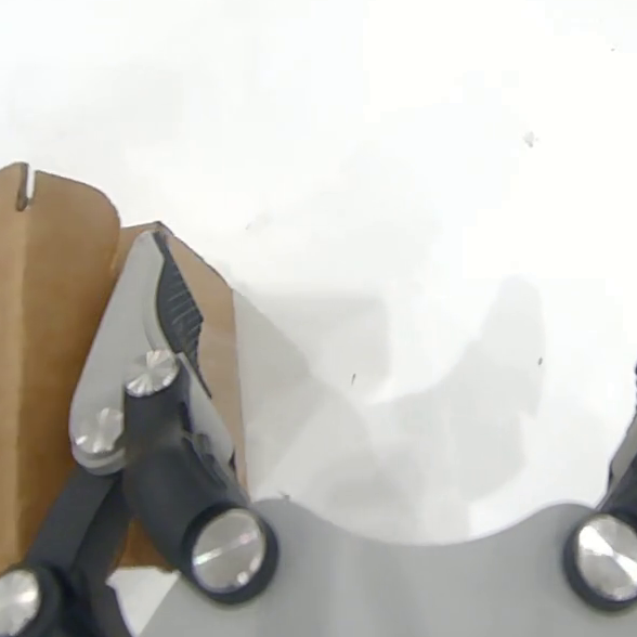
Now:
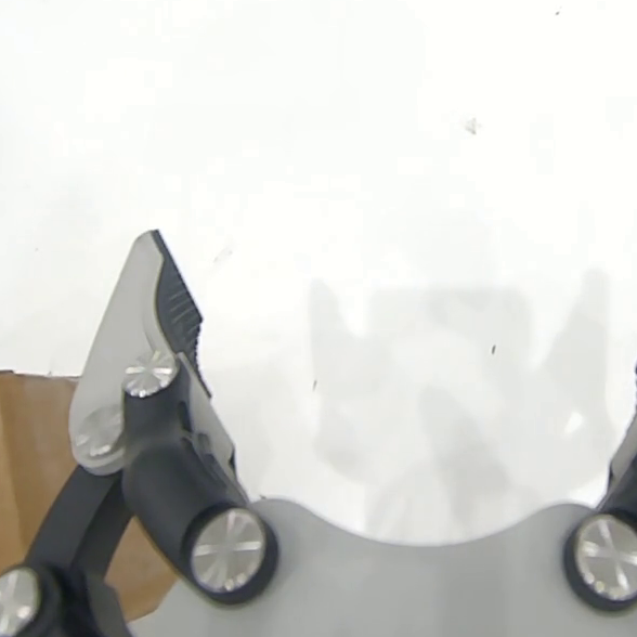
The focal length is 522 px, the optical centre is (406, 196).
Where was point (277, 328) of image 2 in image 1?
[316, 313]
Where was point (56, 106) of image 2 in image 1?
[59, 16]
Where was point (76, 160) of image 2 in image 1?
[80, 84]
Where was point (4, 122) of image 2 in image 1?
out of view
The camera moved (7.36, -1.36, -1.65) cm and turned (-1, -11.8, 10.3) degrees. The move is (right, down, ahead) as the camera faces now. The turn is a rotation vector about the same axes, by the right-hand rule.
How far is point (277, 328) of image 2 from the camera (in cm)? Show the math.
Match in image 1: (316, 313)
Lens distortion: small
Corrected for the turn = (316, 313) rotated by (1, 11.8, -10.3) degrees = (445, 307)
Parallax in x = 445 − 277 = 168 px
Pixels from centre = 445 − 406 = 39 px
Depth = (focal length × move right − pixels from centre × move ahead) ÷ parallax = (522 × 7.36 − 39 × (-1.65)) ÷ 168 = (3841.92 − (-64.35)) ÷ 168 = 3906.27 ÷ 168 = 23.3 cm
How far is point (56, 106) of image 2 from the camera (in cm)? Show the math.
Match in image 1: (59, 16)
Lens distortion: too large to triangulate
Estimated depth ≈ 29.5 cm
